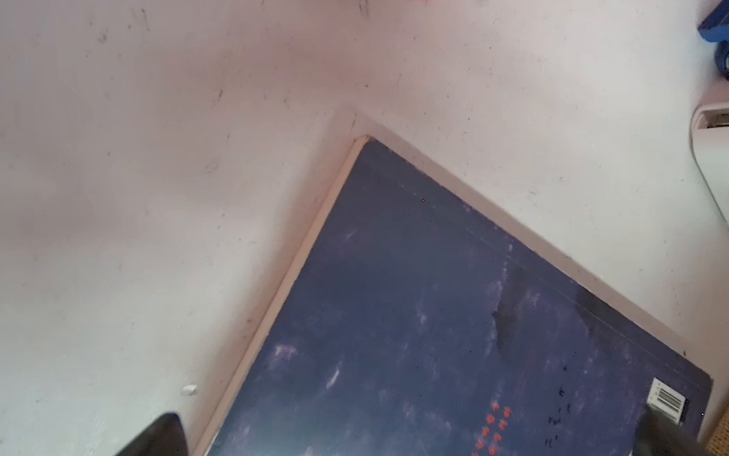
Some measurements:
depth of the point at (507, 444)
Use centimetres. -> approximately 18.1 centimetres
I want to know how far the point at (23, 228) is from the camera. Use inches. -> approximately 5.3 inches
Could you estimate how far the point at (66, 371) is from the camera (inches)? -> approximately 5.5 inches
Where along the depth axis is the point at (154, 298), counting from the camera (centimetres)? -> approximately 14.6 centimetres
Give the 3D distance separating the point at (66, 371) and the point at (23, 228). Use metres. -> approximately 0.039 metres
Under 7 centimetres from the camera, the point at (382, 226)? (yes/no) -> no
